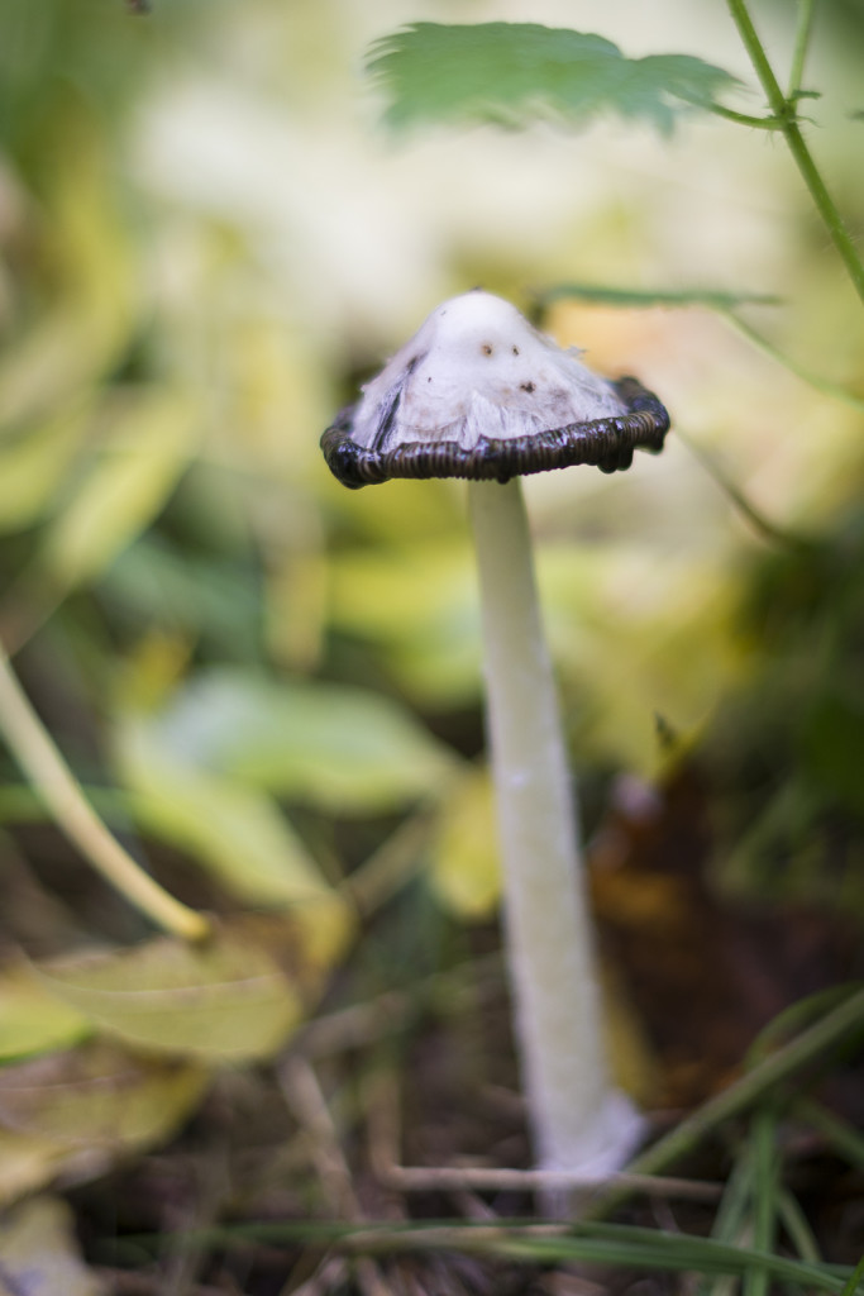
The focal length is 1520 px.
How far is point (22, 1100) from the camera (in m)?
0.267
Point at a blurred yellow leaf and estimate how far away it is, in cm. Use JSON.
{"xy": [184, 995], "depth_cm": 27.0}
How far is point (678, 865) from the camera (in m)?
0.306
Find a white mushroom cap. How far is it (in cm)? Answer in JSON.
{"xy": [478, 382], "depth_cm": 21.0}
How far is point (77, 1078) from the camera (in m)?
0.274
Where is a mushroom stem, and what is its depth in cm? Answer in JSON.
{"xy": [542, 862], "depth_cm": 25.1}
